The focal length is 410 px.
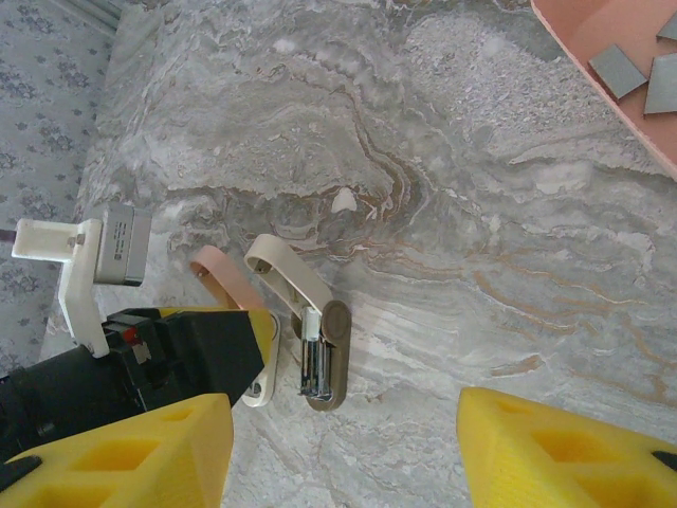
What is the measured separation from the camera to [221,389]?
0.22 m

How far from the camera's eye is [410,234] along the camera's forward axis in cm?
24.2

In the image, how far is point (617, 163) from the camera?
18.3 centimetres

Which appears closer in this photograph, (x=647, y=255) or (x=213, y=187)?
(x=647, y=255)

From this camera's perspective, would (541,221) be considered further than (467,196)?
No

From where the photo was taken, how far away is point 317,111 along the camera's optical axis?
318mm

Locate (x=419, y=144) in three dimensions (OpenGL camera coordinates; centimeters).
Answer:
(4.9, 6.7, -25.2)

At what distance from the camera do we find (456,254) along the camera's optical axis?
221mm

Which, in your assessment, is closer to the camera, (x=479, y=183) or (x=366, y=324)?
(x=479, y=183)

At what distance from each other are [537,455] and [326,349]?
7.31 inches

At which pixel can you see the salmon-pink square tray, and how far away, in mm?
(577,26), 203 mm

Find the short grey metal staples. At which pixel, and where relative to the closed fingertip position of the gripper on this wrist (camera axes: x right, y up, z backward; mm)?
(618,71), offset (126, 119, -94)

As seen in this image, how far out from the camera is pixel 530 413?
0.08 meters

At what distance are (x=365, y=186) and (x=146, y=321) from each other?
153mm

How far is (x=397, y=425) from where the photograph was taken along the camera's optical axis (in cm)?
22.2

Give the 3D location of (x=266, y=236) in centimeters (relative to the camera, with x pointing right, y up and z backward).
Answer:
(-3.9, 1.0, -21.9)

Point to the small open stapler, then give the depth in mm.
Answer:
[316, 360], 242 mm

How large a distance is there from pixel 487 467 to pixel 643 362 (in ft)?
0.41

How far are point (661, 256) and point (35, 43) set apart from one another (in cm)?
84.2

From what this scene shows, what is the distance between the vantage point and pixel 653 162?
0.572 feet
